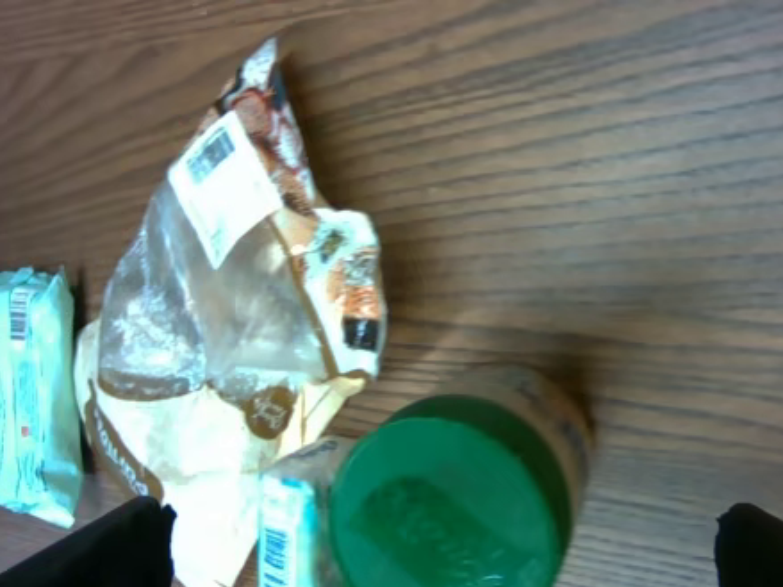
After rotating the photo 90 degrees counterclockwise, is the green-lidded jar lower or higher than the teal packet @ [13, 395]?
higher
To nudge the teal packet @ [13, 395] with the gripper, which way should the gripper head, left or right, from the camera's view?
left
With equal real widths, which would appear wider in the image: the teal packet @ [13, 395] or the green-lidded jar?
the green-lidded jar
